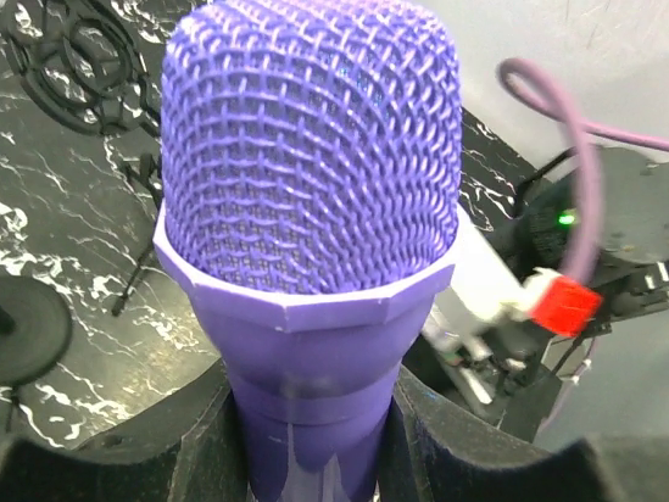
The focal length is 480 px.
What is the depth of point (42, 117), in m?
0.541
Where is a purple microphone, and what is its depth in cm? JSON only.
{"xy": [307, 224], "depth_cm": 6.5}
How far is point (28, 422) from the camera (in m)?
0.450
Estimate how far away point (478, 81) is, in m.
0.749
